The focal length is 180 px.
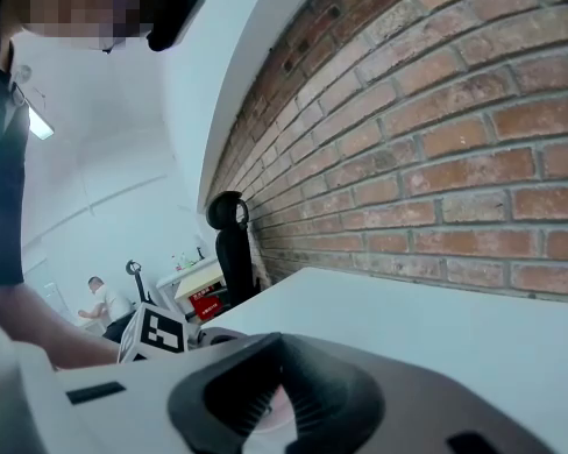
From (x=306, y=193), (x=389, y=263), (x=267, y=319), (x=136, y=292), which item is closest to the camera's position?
(x=389, y=263)

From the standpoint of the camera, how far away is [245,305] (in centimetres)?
54.1

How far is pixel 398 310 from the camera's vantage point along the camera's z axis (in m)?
0.273

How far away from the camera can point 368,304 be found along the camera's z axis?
329 millimetres

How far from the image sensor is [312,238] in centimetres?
59.4

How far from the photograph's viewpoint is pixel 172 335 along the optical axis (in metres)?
0.156

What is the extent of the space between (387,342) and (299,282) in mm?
366

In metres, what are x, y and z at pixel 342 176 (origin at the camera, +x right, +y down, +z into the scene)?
(0.141, -0.125, 0.411)

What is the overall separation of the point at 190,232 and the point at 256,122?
202.7 cm

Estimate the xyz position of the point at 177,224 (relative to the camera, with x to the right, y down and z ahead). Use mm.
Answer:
(-1414, -66, 2161)

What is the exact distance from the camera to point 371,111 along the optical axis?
294 millimetres

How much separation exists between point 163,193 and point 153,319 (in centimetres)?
251.2

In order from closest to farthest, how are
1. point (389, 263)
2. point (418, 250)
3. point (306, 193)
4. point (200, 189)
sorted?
point (418, 250) → point (389, 263) → point (306, 193) → point (200, 189)

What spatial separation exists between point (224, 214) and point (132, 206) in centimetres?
207.6

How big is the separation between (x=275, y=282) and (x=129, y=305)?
203.6 centimetres

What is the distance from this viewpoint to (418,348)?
178 millimetres

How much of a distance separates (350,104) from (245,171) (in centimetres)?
63.4

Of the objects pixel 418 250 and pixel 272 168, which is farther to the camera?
pixel 272 168

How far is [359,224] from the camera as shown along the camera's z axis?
0.415m

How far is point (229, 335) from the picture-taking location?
0.795 feet

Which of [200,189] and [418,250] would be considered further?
[200,189]

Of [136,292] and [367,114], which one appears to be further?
[136,292]

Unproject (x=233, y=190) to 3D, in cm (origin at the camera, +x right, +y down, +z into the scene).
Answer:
(-31.8, -23.4, 109.4)
